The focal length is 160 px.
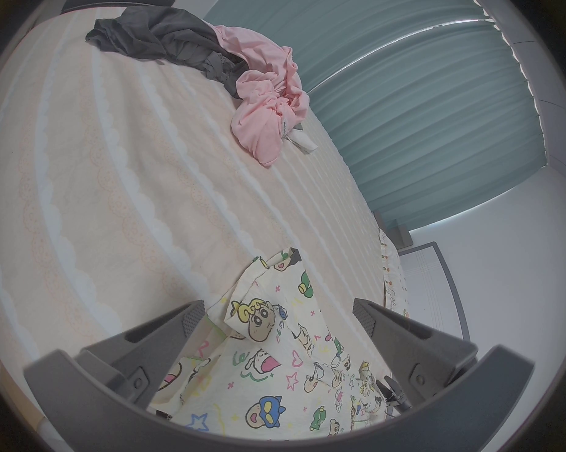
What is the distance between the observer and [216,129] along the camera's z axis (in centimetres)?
21.4

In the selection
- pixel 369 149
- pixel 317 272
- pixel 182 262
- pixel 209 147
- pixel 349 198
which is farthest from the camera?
pixel 369 149

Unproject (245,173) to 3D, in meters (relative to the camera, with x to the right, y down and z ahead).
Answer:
(-0.057, -0.079, 0.229)

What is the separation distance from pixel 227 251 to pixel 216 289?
0.042m

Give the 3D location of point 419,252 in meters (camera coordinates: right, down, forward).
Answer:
(1.202, 0.232, 1.134)

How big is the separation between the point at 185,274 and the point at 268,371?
5.12 inches

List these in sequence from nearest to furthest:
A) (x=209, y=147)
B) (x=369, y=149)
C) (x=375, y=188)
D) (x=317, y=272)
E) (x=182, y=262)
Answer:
(x=182, y=262)
(x=209, y=147)
(x=317, y=272)
(x=369, y=149)
(x=375, y=188)

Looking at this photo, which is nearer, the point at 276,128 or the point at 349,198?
the point at 276,128

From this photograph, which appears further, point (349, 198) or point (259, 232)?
point (349, 198)

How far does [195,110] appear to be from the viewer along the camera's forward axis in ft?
0.623

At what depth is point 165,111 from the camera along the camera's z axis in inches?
5.83

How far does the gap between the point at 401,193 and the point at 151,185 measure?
1725mm

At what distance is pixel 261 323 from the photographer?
0.441 ft

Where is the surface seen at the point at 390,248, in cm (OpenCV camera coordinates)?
(70.4, 15.1, 92.4)

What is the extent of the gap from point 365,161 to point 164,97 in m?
1.476

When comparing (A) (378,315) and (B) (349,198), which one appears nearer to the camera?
(A) (378,315)

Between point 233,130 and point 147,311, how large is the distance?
26.4 centimetres

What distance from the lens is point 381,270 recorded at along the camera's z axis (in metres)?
0.765

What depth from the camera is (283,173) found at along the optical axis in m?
0.316

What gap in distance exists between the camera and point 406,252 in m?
1.224

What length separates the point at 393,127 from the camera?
1.006 metres

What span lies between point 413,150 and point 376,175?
1.316ft

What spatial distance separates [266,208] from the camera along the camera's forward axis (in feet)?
0.778
